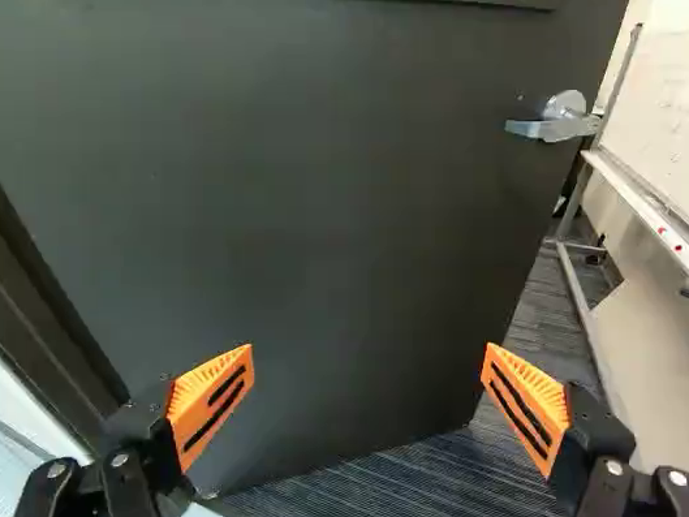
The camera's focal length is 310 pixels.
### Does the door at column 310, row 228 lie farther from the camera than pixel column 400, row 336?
nope

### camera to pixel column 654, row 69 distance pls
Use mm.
Maybe 1261 mm.

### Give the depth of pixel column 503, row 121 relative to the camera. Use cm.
53.4 cm from the camera.

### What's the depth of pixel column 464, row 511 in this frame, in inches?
It's roughly 34.3 in from the lens.

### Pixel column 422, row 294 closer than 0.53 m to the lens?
nope

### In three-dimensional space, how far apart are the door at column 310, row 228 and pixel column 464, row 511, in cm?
Just about 97.7 cm.

